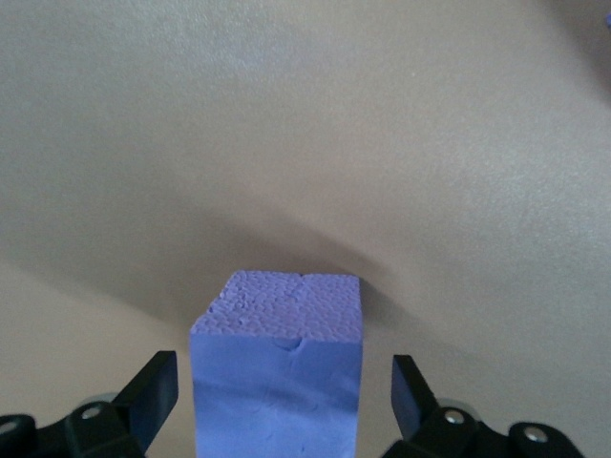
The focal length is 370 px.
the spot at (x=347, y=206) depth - 7 inches
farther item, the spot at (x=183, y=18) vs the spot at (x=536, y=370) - the spot at (x=536, y=370)
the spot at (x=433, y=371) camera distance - 7 inches
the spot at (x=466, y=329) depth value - 7 inches
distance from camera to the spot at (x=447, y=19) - 6 inches
